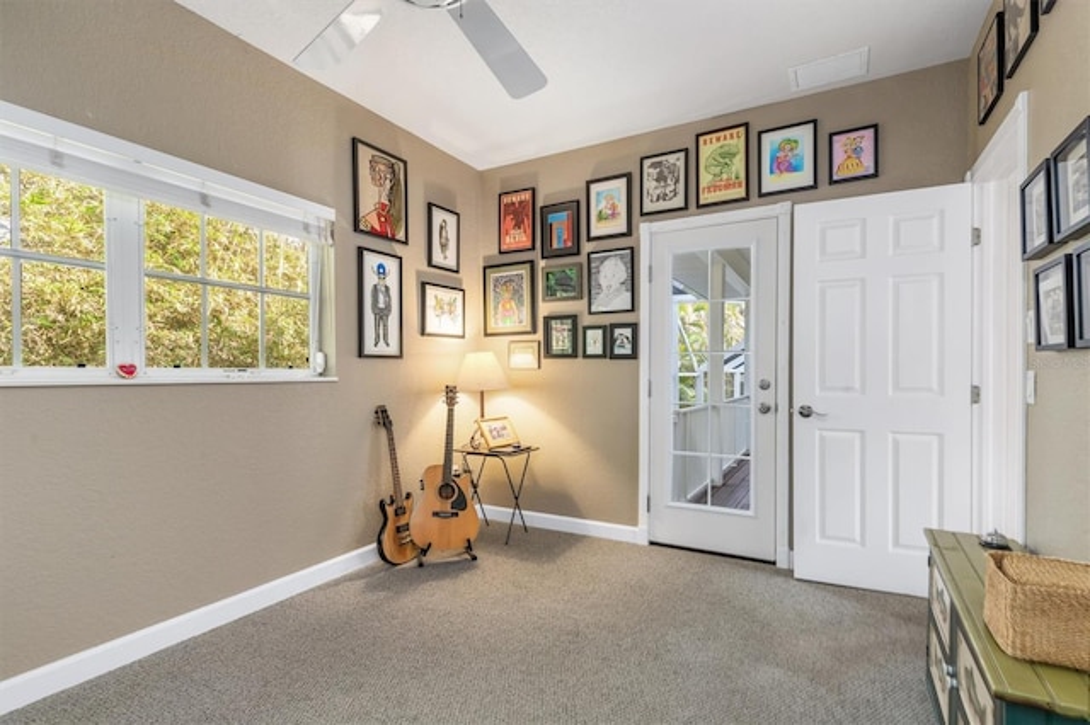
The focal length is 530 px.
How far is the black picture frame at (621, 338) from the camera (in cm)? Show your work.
Opposite edges: (623, 323), (623, 359)
Actual size ≈ 23.7 cm
Size in pixels = 359 - 323 = 36 px
Depth = focal length · actual size / size in pixels = 530 · 23.7 / 36 = 348.9 cm
